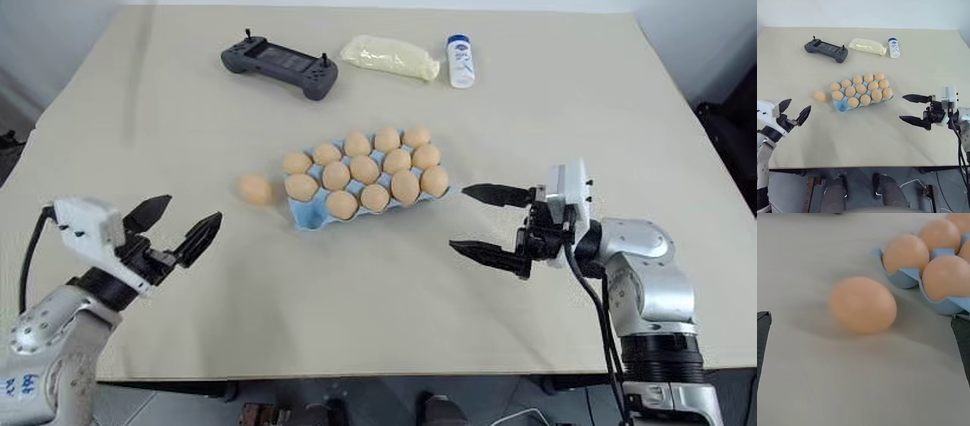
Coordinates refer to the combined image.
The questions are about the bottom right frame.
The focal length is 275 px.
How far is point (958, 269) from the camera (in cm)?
19.0
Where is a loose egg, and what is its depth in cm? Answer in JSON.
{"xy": [863, 303], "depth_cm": 17.8}
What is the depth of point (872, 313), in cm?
17.7
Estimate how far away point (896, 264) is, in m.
0.221
